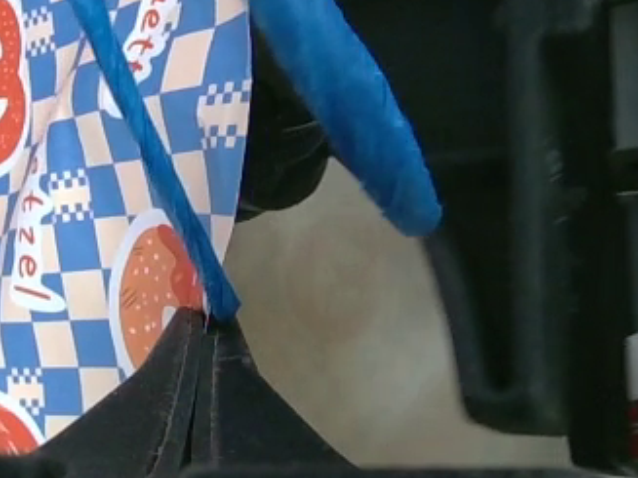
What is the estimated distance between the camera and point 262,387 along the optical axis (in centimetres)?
10.2

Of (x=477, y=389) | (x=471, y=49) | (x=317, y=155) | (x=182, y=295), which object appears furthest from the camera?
(x=317, y=155)

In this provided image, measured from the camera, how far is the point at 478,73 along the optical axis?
0.125 m

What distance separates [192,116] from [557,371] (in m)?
0.087

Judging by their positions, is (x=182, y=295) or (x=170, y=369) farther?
(x=182, y=295)

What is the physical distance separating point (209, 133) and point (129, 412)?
0.235 ft

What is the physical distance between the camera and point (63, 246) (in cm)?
18.6

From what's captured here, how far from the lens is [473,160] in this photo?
0.114m

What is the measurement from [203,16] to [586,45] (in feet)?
0.255

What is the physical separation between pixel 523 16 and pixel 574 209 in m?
0.029

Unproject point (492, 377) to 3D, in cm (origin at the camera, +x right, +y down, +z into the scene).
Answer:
(2.2, 1.8, 10.0)

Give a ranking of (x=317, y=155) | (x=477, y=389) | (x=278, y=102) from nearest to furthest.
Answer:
1. (x=477, y=389)
2. (x=278, y=102)
3. (x=317, y=155)

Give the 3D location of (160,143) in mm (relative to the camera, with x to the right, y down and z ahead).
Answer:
(-32, -19, 152)

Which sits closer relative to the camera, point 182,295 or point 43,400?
point 182,295

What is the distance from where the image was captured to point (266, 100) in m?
0.184

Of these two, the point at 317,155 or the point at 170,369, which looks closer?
the point at 170,369

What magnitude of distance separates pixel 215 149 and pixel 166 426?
72 millimetres

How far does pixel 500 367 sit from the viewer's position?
102 millimetres

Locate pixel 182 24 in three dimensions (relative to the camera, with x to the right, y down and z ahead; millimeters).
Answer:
(-29, -46, 159)

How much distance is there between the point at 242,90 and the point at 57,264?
0.074 meters

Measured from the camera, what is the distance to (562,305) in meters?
0.101

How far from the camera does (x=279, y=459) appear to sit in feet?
0.256

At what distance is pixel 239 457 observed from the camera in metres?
0.078
